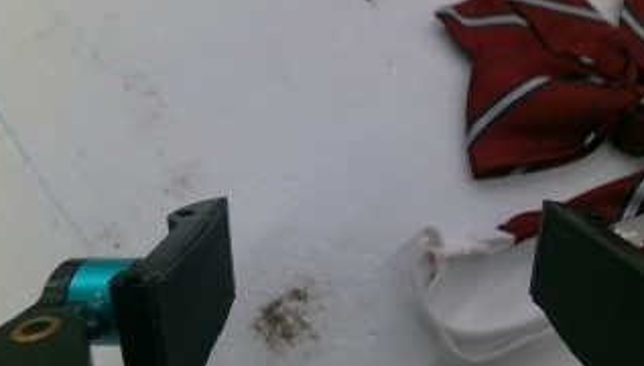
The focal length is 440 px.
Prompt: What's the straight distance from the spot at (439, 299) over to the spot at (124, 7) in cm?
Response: About 22.5 centimeters apart.

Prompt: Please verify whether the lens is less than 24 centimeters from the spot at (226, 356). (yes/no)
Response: yes

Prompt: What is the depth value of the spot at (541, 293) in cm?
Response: The depth is 9.6 centimeters.

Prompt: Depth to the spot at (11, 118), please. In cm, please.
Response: Roughly 22.3 centimeters.

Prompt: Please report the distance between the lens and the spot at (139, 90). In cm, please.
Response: It's roughly 21.8 centimeters from the lens.

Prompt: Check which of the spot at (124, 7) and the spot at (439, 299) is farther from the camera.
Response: That would be the spot at (124, 7).

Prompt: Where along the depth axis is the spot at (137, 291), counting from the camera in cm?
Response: The spot at (137, 291) sits about 6.8 centimeters away.

